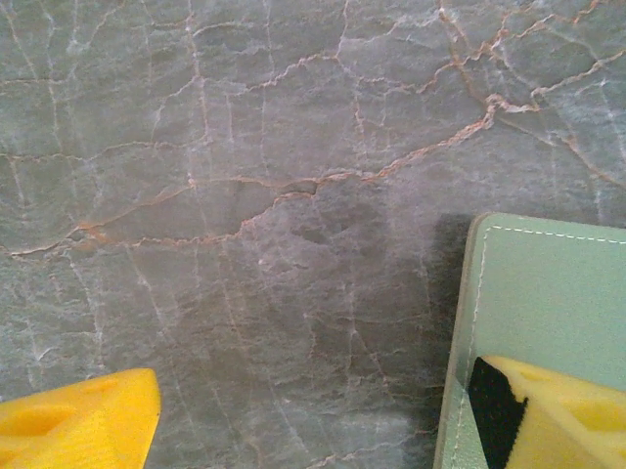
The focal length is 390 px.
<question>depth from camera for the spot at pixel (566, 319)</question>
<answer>98 mm.</answer>
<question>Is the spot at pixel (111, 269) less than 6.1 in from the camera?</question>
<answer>Yes.</answer>
